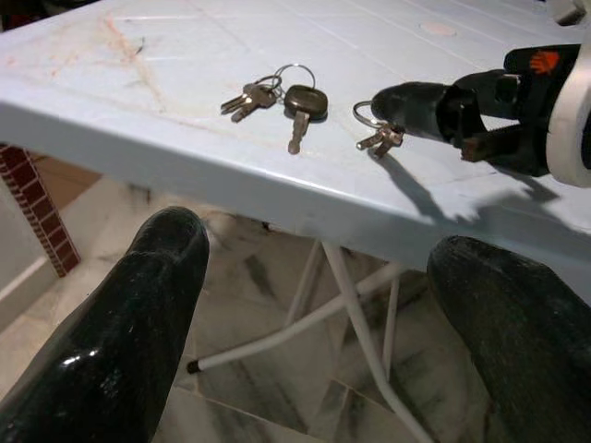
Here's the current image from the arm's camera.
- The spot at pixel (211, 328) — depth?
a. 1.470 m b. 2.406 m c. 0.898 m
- c.
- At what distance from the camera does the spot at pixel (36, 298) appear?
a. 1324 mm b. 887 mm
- b.
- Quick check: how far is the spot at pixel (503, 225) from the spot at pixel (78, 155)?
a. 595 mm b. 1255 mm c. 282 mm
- c.
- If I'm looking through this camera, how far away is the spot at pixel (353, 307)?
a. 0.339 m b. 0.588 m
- b.
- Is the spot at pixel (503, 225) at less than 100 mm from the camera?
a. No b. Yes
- a.
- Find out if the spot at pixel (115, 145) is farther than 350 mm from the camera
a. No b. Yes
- a.
